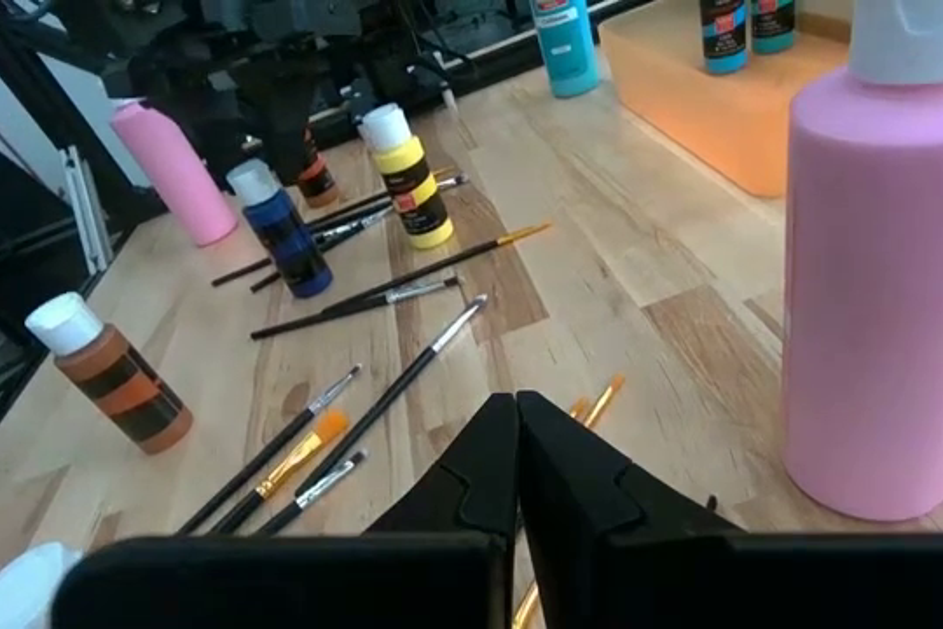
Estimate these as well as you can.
Suppose we store range-from-camera for the small brown bottle located at 98,359 and the tall pink bottle located at 901,189. Which gets the minimum of the two ranges, the small brown bottle located at 98,359 or the tall pink bottle located at 901,189? the tall pink bottle
Which way could the tall pink bottle located at 901,189 slide in the image and risk hitting the small brown bottle located at 98,359, right or left? left
Turn the image a quarter turn counterclockwise. Which of the small brown bottle located at 98,359 or the tall pink bottle located at 901,189 would then be further left? the tall pink bottle
Does a tool sliding straight from the tall pink bottle located at 901,189 to the small brown bottle located at 98,359 move toward the image's left edge? yes
If a ripple spread out evenly in all directions from the camera, which object would it pass first, the small brown bottle located at 98,359 or the tall pink bottle located at 901,189? the tall pink bottle
Pushing a blind up over this picture from the bottom, which disappears first: the tall pink bottle located at 901,189 or the small brown bottle located at 98,359? the small brown bottle
